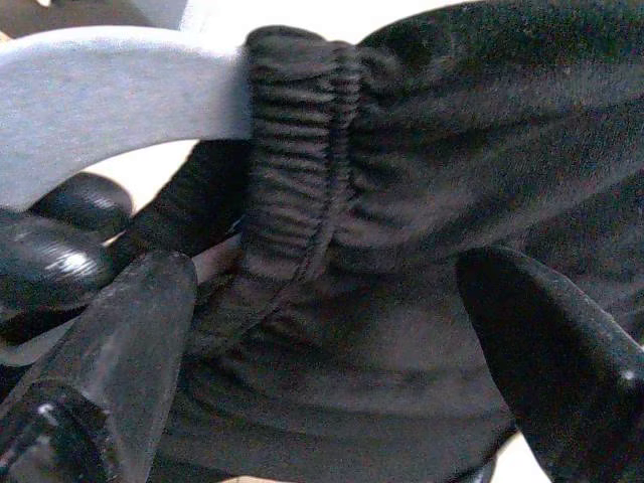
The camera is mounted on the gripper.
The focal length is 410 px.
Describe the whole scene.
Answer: A dark, soft-looking garment with a gathered elastic edge fills most of the view. A smooth, curved pale grey object reaches in at the upper left, with shiny black rounded shapes below it. Dark gripper fingers come in from the lower left and the right, and parts of the background are very bright.
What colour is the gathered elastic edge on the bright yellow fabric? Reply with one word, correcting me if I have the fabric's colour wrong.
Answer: Black
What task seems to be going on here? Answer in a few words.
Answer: Handling a piece of clothing
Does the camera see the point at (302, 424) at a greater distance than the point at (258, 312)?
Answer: yes
